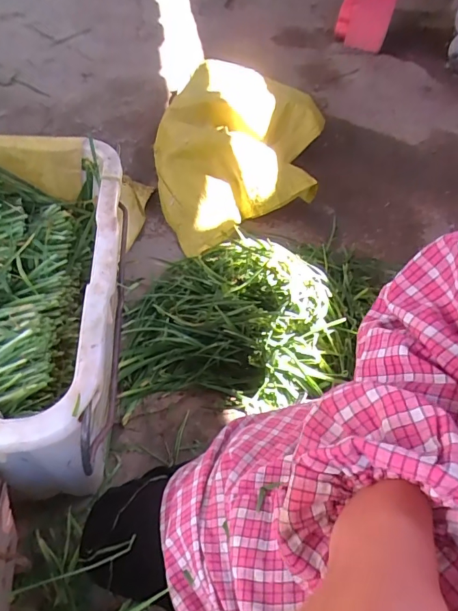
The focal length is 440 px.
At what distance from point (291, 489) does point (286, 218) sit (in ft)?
2.978

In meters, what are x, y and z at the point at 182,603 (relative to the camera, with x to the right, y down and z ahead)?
(-0.038, 0.243, 0.358)

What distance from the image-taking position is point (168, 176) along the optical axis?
100.8 cm

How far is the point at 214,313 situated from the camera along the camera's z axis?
2.647 feet

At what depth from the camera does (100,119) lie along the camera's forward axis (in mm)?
1257

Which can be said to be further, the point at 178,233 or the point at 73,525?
the point at 178,233

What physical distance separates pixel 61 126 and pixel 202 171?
0.533 meters

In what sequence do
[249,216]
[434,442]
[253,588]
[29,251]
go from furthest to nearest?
1. [249,216]
2. [29,251]
3. [253,588]
4. [434,442]

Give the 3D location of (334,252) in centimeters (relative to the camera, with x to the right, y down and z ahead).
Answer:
(25.3, -12.7, 104.9)

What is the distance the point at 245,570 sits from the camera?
0.301 metres

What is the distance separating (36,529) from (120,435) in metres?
0.182

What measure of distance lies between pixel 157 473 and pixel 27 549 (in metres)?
0.258

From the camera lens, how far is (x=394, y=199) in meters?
1.184

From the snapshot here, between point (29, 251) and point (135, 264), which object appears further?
point (135, 264)

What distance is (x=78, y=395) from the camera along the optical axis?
0.415m

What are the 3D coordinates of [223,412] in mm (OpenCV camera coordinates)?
(-11, 195, 800)

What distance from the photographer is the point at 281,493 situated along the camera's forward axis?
32.8 centimetres

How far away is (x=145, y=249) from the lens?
1.014 metres

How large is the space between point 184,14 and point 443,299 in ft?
5.511

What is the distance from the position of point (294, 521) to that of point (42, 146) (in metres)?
0.621

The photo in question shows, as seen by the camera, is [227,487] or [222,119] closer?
[227,487]

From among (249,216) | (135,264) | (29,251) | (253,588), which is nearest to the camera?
(253,588)

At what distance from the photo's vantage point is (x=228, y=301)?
0.829m
